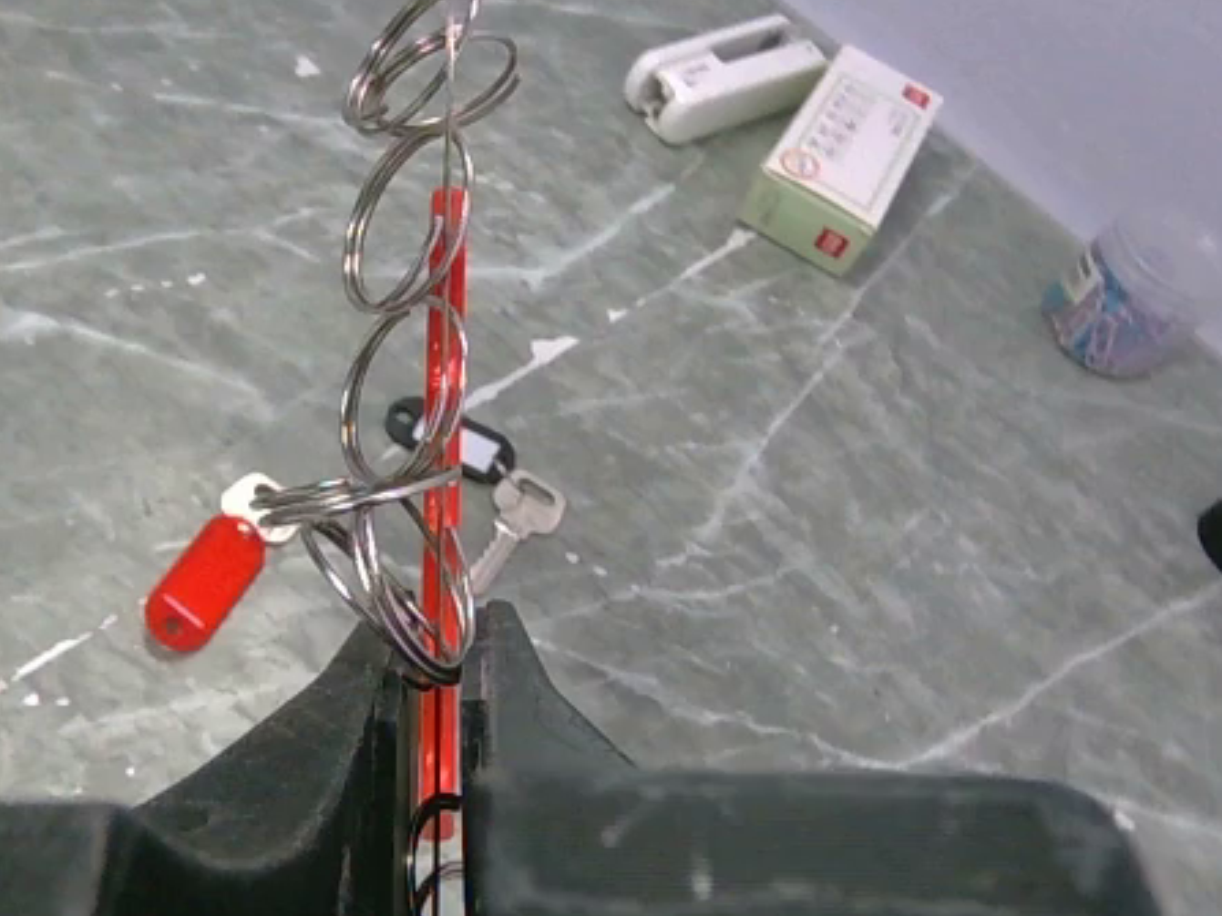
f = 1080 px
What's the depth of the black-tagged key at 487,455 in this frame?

~0.384 metres

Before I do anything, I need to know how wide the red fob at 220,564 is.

~0.022 metres

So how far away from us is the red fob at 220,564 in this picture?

~0.331 metres

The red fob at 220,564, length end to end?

~0.046 metres

